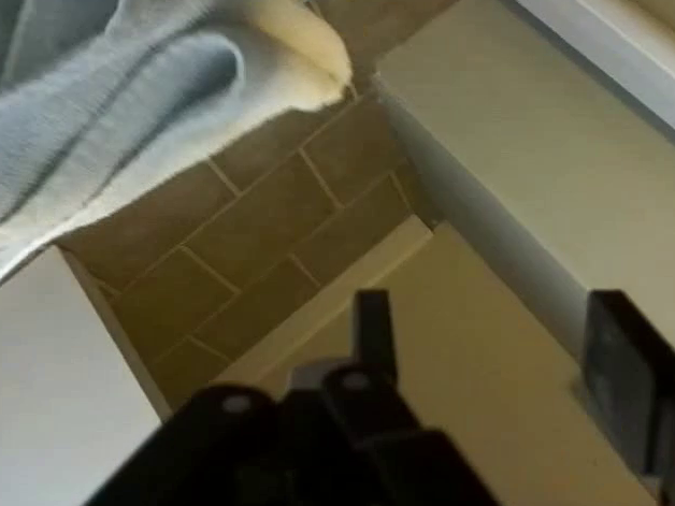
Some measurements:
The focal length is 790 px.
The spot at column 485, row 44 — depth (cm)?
137.2 centimetres

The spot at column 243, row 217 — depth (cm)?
152.1 centimetres

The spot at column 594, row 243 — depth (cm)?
120.1 centimetres

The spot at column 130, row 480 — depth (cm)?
10.1 centimetres

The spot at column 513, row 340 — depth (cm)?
172.4 centimetres

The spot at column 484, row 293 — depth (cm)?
177.9 centimetres

